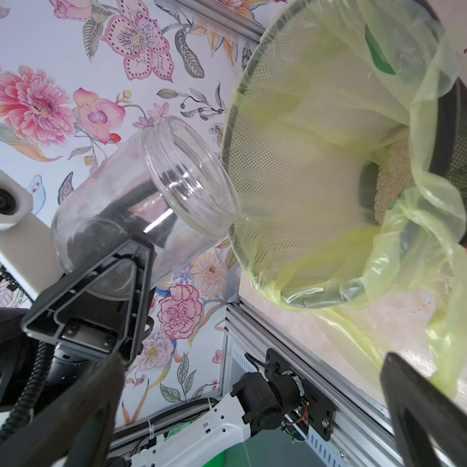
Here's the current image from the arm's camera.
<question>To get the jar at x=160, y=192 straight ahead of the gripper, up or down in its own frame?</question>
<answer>up</answer>
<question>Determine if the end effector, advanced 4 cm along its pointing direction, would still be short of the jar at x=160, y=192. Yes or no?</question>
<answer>Yes</answer>
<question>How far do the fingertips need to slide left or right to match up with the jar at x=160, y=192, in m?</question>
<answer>0.048 to the left</answer>
